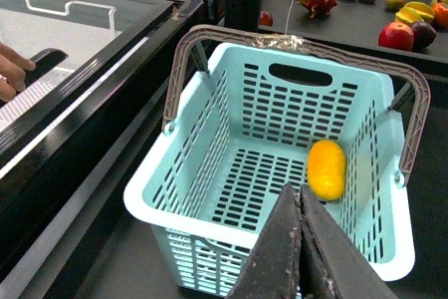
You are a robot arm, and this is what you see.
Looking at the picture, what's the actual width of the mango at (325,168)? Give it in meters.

0.063 m

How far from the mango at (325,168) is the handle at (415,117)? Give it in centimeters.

24.7 cm

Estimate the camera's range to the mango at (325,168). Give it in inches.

25.5 in

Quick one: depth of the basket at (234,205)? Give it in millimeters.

634 mm

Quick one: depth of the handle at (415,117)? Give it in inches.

16.6 in

